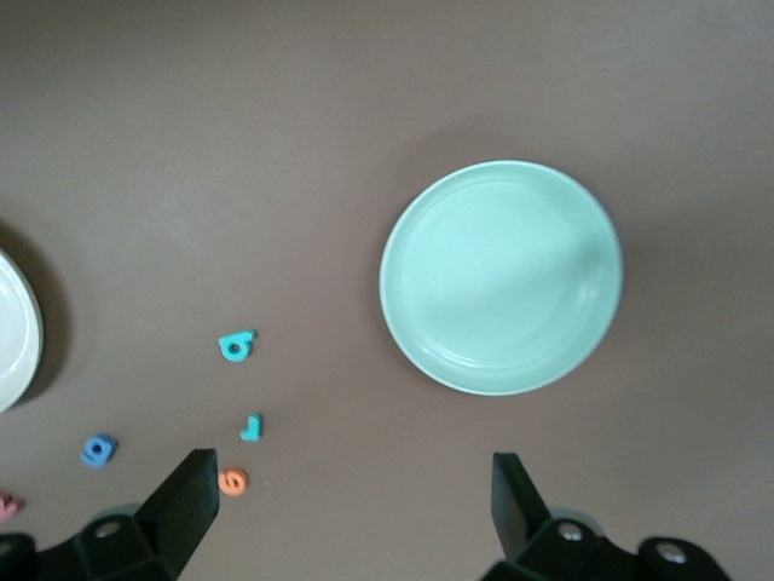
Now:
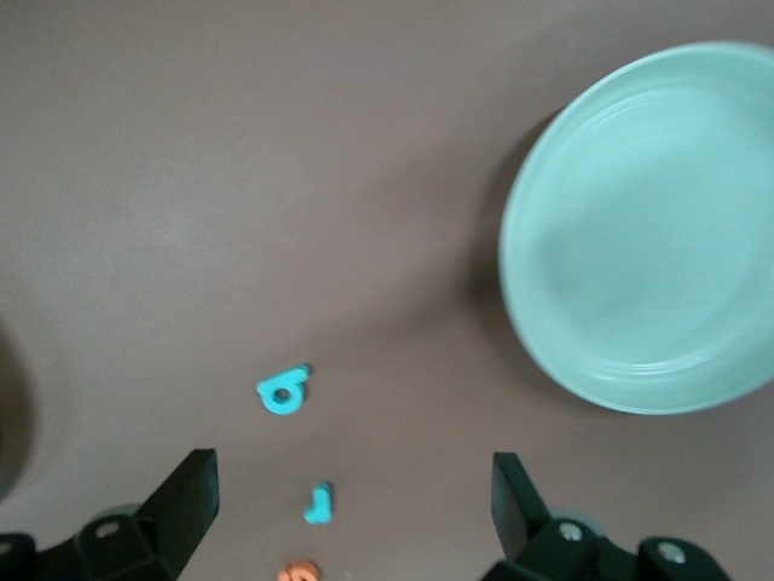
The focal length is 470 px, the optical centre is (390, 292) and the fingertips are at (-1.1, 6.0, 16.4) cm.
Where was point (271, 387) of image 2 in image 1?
[228, 342]
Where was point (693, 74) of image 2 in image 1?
[517, 176]
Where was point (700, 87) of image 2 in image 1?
[523, 184]
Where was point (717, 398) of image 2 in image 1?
[529, 387]
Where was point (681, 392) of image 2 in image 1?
[504, 382]
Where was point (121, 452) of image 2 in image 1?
[124, 374]
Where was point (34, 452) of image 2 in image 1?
[65, 366]
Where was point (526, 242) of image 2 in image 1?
[401, 270]
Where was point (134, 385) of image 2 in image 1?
[139, 329]
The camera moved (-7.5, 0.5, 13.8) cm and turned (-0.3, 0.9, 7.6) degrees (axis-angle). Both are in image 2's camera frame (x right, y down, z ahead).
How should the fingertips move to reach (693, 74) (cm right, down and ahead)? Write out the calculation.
Same point in image 1: (517, 176)
Lens distortion: small
With the camera's turn undone = (517, 176) rotated by (0.3, -0.9, -7.6) degrees = (493, 159)
Shift in x = 493 - 693 = -200 px
Pixels from centre = 493 - 390 = 103 px
Depth = (focal length * move right - pixels from centre * move ahead) / shift = (470 * (-7.5) - 103 * 13.8) / (-200) = (-3525 - 1421.4) / (-200) = -4946.4 / (-200) = 24.7 cm
Right of the camera ≈ 16.2 cm
Down from the camera ≈ -11.6 cm
From the fingertips = (right, down, depth) - fingertips = (16.2, -11.6, 24.7) - (-1.1, 6.0, 16.4) = (17.3, -17.6, 8.3) cm
Is that point where the fingertips would close? no
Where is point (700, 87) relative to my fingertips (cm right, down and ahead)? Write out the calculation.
Same point in image 1: (523, 184)
Lens distortion: small
With the camera's turn undone = (523, 184) rotated by (0.3, -0.9, -7.6) degrees = (500, 166)
Shift in x = 500 - 700 = -200 px
Pixels from centre = 500 - 390 = 110 px
Depth = (focal length * move right - pixels from centre * move ahead) / shift = (470 * (-7.5) - 110 * 13.8) / (-200) = (-3525 - 1518) / (-200) = -5043 / (-200) = 25.2 cm
Right of the camera ≈ 16.9 cm
Down from the camera ≈ -11.1 cm
From the fingertips = (right, down, depth) - fingertips = (16.9, -11.1, 25.2) - (-1.1, 6.0, 16.4) = (18.0, -17.1, 8.8) cm
Is that point where the fingertips would close? no
